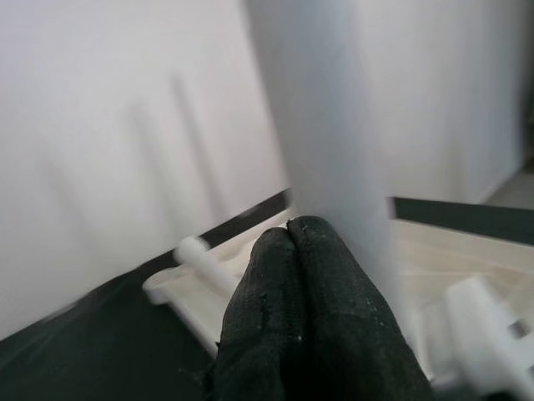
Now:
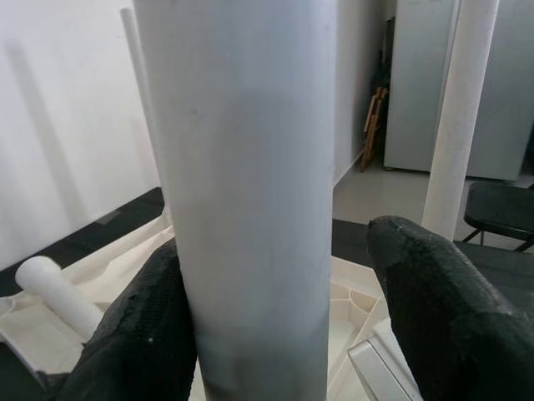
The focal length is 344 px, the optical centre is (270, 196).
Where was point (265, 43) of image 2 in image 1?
out of view
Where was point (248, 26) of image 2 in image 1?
out of view
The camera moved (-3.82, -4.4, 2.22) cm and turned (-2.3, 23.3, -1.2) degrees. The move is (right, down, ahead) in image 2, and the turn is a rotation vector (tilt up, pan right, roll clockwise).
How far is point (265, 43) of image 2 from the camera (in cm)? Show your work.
Same point in image 1: out of view, so can't triangulate
Depth by eye: about 5.5 cm
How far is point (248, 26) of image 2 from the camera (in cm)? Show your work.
Same point in image 1: out of view, so can't triangulate
Depth by eye: about 5.3 cm
